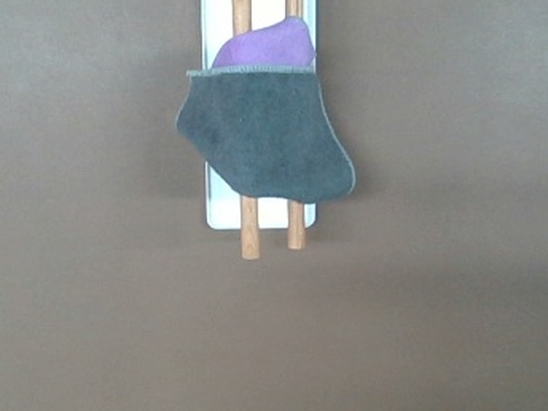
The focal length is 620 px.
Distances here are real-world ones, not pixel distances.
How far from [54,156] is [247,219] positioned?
23.3cm

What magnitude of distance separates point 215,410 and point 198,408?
0.061ft

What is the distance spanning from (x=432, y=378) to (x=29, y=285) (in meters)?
0.43

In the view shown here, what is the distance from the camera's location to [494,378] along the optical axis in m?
0.66

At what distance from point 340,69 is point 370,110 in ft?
0.16

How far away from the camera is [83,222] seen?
609 millimetres

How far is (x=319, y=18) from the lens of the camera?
0.59m

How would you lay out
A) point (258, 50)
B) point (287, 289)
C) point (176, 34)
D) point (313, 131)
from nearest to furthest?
point (258, 50) < point (313, 131) < point (176, 34) < point (287, 289)

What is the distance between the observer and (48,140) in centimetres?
59.5

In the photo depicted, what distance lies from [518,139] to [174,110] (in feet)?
1.11

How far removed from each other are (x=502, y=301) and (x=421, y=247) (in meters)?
0.10

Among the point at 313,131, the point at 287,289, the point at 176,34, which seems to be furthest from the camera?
the point at 287,289

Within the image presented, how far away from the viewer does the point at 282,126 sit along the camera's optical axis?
0.48 m

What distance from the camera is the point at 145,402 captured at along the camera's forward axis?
2.105 ft

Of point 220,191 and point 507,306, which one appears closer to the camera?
point 220,191

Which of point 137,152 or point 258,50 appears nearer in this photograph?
point 258,50

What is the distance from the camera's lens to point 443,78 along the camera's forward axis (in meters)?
0.61

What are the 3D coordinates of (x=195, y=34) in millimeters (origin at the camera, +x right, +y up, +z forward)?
(-76, 163, 588)

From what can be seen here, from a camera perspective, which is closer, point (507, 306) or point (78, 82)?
point (78, 82)

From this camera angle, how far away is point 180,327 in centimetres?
63.2

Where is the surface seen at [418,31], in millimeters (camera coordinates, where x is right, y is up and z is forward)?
(136, 165, 599)

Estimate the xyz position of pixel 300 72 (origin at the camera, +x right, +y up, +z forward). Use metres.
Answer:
(0.020, 0.103, 0.484)

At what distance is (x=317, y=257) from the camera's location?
0.63 m
